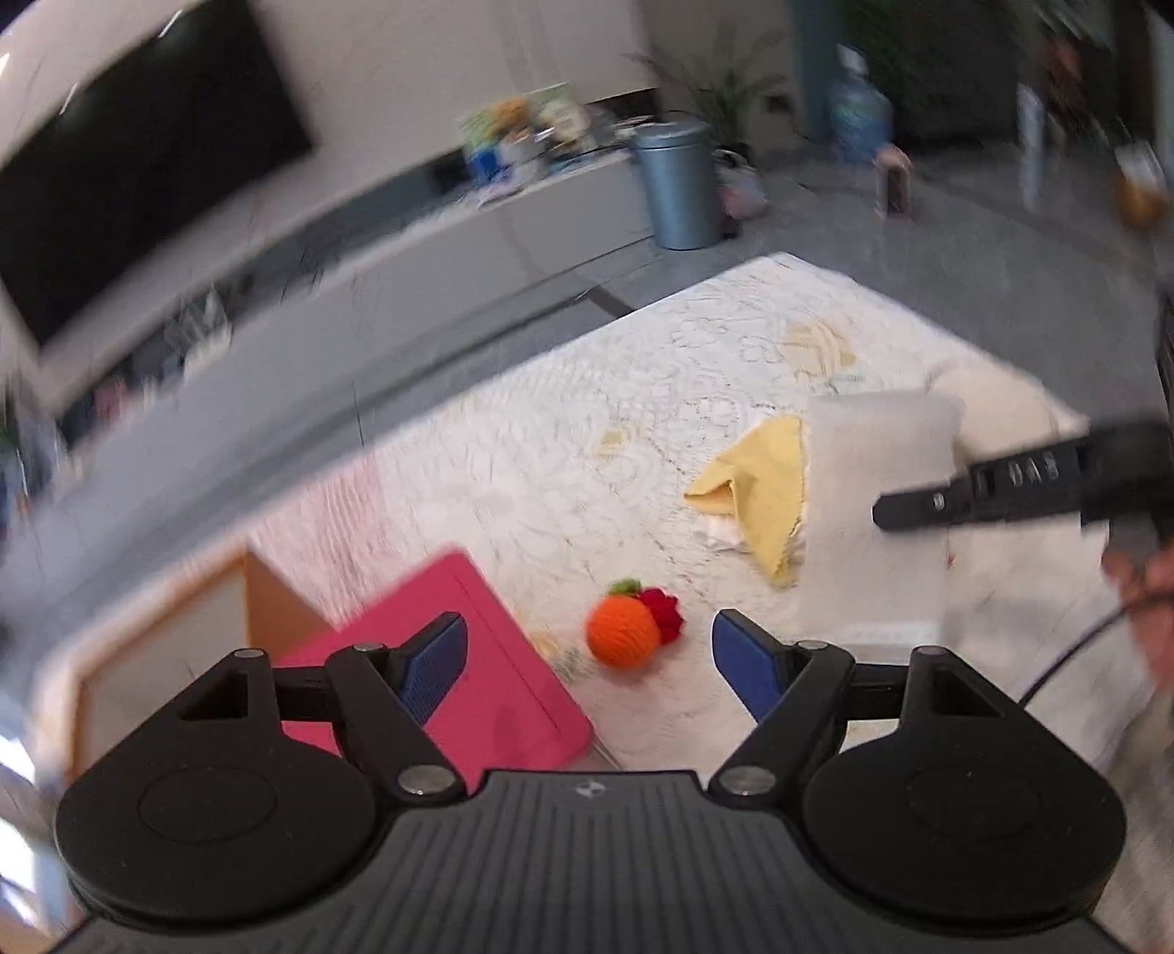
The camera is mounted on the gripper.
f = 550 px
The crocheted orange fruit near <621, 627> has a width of 0.04 m.
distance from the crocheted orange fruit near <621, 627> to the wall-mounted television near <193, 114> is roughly 1.76 m
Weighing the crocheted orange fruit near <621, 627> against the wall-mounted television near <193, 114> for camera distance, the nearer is the crocheted orange fruit.
